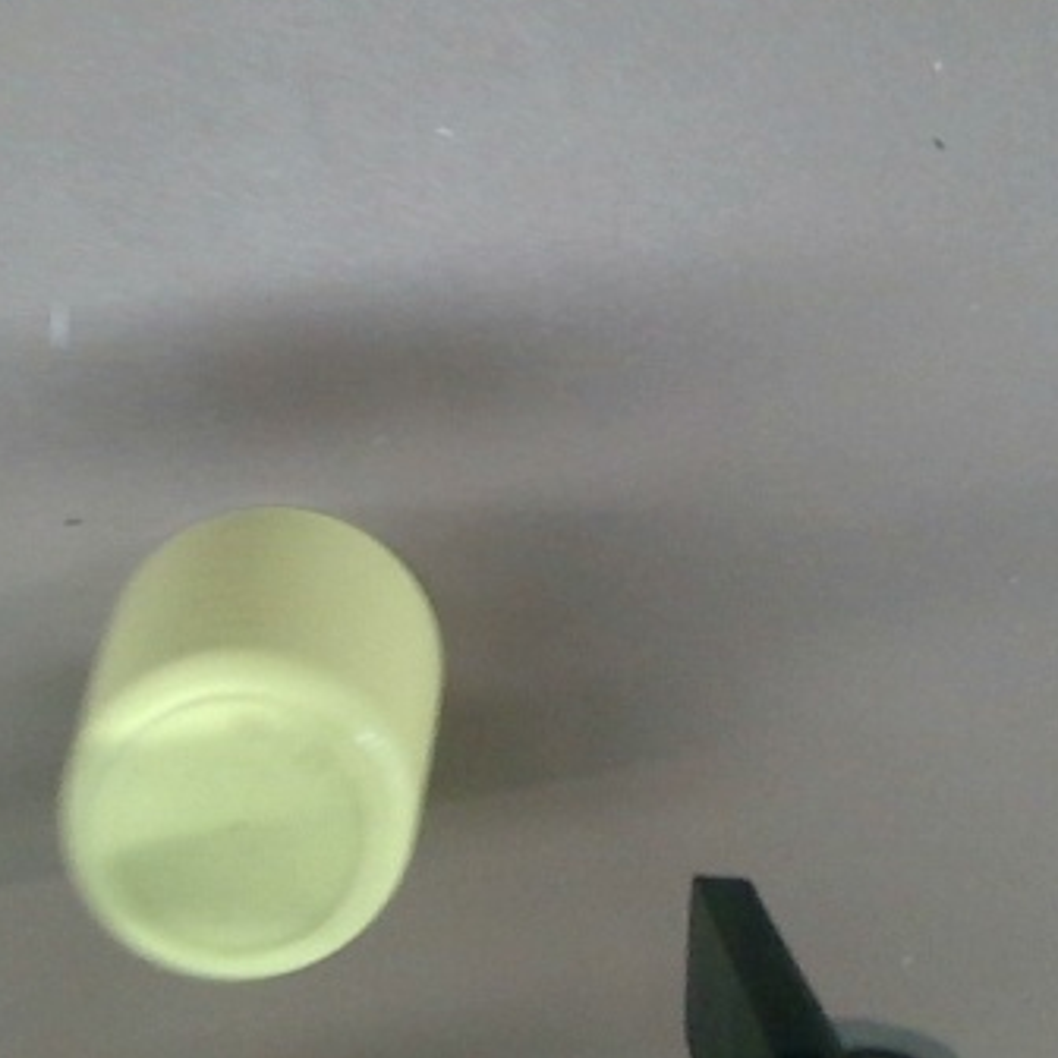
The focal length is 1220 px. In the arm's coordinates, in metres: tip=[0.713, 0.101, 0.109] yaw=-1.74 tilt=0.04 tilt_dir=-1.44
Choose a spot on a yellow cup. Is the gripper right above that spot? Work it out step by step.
Yellow cup: at (259, 722)
Going straight down, the gripper lands at: (346, 819)
Error right in the picture ≈ -0.014 m
Error up in the picture ≈ 0.017 m
Picture right, in the arm's axes = (cos(yaw), sin(yaw)) = (cos(-1.74), sin(-1.74)) = (-0.168, -0.986)
Picture up, in the arm's axes = (-sin(yaw), cos(yaw)) = (0.986, -0.168)
Move = error right × picture right + error up × picture up = -0.014 × (-0.168, -0.986) + 0.017 × (0.986, -0.168) = (0.019, 0.011) m
Goal = tip + move = (0.713, 0.101) + (0.019, 0.011) = (0.732, 0.112) m
Distance to move = √(0.019² + 0.011²) = 0.022 m
Lined up (within 0.02 m)? 0.022 ≥ 0.02, so no
